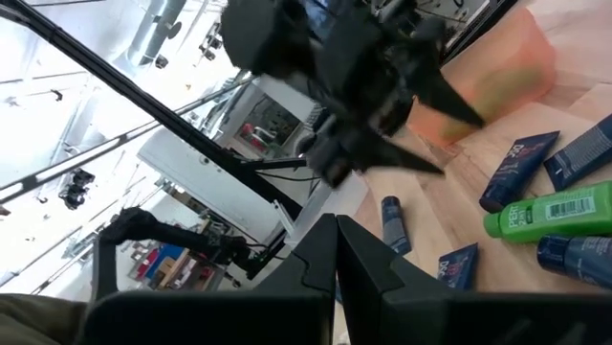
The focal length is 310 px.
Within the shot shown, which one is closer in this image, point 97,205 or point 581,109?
point 581,109

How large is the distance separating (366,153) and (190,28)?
546.5 cm

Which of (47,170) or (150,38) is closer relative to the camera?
(47,170)

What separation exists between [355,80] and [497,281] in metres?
0.216

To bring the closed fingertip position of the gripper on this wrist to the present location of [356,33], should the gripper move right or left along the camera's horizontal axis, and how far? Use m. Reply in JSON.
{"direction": "right", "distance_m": 0.030}

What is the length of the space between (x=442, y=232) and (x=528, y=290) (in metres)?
0.130

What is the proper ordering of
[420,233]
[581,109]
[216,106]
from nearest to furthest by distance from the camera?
[581,109], [420,233], [216,106]

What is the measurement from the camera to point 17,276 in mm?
3897

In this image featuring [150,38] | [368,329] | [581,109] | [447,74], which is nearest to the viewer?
[368,329]

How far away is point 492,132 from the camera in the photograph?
409 millimetres

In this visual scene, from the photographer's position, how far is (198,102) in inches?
191.83

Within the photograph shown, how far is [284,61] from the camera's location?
0.917ft

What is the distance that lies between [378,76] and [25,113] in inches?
158.28

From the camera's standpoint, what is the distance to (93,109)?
376.5cm

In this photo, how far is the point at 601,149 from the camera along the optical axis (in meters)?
0.248

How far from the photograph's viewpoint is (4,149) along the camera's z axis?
299.5 centimetres

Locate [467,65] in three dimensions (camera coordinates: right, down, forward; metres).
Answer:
(0.260, -0.173, 0.495)

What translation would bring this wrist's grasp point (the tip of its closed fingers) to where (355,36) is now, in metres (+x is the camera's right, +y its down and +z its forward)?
(0.029, -0.128, 0.139)

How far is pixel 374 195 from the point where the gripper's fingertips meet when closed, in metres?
0.504

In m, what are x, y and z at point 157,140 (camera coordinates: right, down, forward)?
(-2.356, -0.520, 4.877)

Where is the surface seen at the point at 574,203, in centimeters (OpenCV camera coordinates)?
(19.9, 2.2, 22.7)

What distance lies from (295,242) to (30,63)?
3593 mm

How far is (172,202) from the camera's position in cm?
487.4

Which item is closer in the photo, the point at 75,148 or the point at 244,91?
the point at 75,148

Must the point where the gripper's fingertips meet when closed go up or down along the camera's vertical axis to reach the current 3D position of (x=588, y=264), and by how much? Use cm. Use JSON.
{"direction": "down", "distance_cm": 4.0}

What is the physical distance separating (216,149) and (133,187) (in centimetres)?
461.7

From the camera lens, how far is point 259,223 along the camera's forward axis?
5.144 metres
